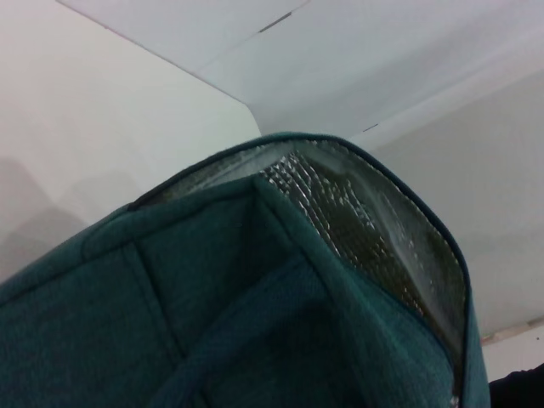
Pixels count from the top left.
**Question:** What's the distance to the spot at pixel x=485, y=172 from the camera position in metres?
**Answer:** ~1.38 m

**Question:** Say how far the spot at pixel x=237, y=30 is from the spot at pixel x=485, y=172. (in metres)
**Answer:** ~1.01 m

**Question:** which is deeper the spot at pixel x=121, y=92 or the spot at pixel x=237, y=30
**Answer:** the spot at pixel x=237, y=30

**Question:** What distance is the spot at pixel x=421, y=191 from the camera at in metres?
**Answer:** ~1.43 m

